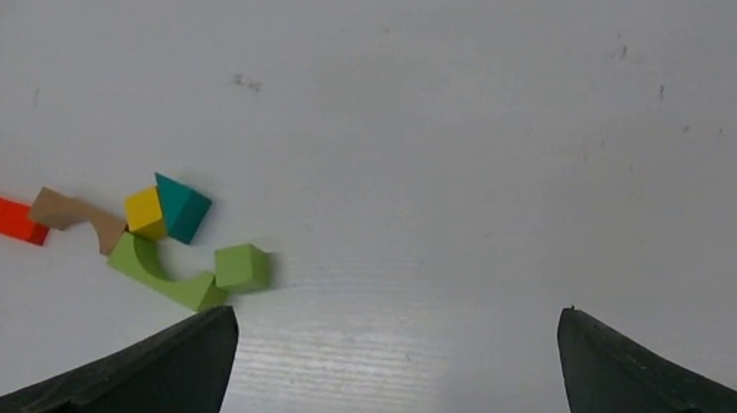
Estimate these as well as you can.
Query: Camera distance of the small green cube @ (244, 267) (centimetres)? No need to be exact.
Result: 35 cm.
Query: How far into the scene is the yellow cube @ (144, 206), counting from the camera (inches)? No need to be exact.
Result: 15 in.
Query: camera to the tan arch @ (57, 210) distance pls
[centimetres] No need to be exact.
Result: 38 cm.
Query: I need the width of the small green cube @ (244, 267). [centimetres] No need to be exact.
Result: 3 cm.
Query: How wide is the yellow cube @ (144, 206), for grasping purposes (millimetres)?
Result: 25 mm.
